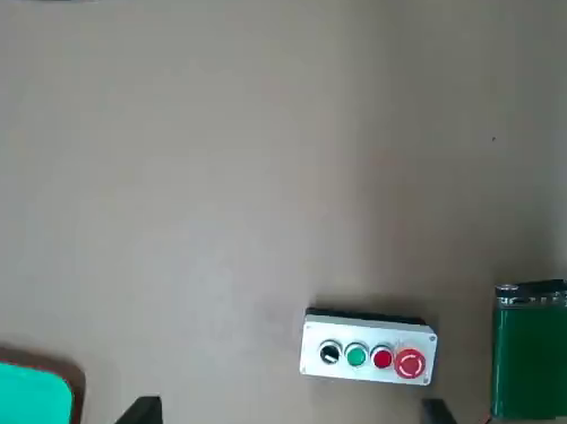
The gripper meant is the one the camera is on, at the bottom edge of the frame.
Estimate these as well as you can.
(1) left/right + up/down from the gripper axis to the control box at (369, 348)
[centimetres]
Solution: Move the gripper 6.7 cm right and 10.8 cm down.
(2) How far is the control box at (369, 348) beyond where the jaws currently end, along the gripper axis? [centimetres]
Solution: About 38.9 cm along the axis.
